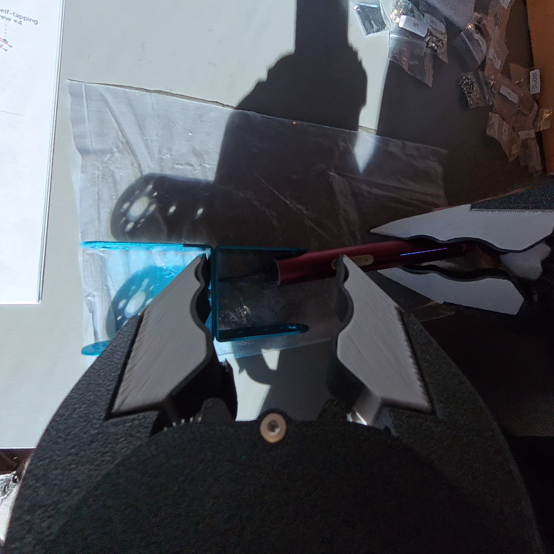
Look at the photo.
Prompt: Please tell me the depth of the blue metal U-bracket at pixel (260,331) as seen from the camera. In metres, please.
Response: 0.152 metres

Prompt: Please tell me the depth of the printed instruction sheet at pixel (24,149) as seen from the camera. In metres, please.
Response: 0.125 metres

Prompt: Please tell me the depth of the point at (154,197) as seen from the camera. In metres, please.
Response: 0.147 metres

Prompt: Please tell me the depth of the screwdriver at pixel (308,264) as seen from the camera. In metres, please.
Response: 0.149 metres

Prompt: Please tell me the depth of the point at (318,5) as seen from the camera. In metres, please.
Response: 0.199 metres

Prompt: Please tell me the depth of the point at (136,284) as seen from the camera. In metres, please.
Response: 0.139 metres

